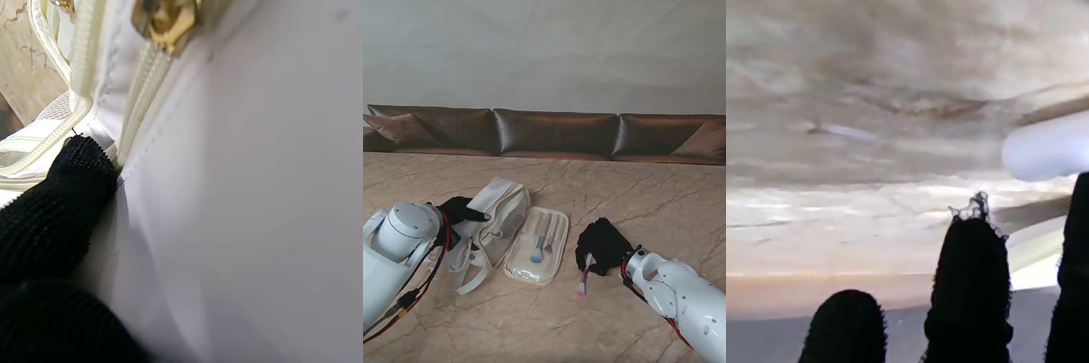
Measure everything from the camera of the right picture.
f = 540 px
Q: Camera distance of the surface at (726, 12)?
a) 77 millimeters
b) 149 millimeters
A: a)
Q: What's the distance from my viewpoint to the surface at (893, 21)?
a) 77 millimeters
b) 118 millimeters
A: a)
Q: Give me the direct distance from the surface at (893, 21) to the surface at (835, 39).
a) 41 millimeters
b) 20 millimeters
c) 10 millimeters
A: c)
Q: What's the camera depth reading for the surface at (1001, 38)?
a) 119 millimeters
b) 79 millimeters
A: b)
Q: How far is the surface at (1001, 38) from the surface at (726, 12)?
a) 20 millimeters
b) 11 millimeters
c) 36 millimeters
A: c)
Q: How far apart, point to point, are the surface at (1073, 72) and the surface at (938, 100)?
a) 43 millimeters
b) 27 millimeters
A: b)
